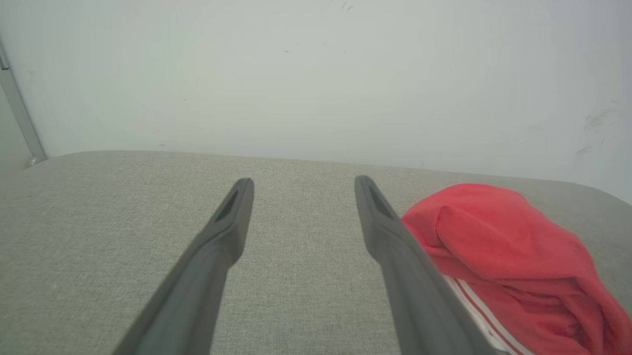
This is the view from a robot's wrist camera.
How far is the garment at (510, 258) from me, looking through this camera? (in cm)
18.2 centimeters

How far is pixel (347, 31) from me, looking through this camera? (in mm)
481 millimeters

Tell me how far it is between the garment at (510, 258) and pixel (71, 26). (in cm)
73.2 centimeters

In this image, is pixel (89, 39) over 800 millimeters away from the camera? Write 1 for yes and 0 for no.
0

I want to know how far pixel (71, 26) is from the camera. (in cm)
43.7 centimeters

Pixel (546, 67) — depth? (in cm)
54.6 centimeters

